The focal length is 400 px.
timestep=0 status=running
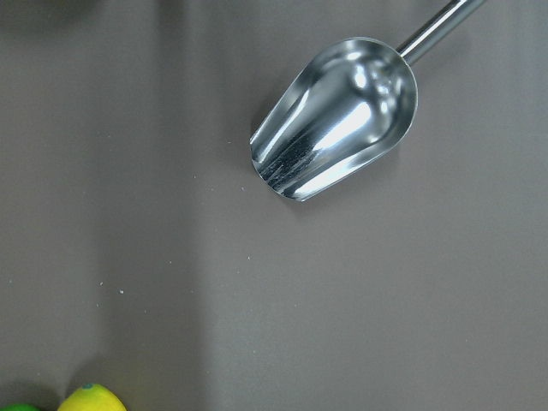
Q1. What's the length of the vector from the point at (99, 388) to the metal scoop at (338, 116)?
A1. Roughly 314 mm

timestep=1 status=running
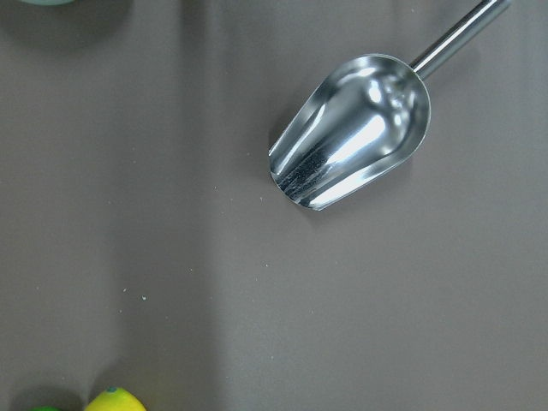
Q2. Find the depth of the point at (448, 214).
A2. Roughly 375 mm

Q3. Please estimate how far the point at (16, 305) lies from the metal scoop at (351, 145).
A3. Roughly 341 mm

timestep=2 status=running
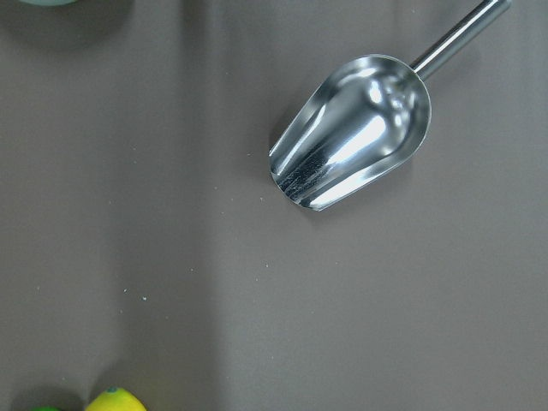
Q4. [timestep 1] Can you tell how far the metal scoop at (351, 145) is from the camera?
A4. Roughly 348 mm

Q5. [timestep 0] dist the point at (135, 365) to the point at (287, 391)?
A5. Roughly 141 mm

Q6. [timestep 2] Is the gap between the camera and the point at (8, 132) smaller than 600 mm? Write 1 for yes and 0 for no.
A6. 1

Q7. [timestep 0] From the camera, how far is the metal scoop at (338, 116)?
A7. Roughly 334 mm

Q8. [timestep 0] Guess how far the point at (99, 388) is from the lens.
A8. Roughly 346 mm

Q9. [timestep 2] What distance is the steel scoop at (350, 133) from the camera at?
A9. Roughly 348 mm

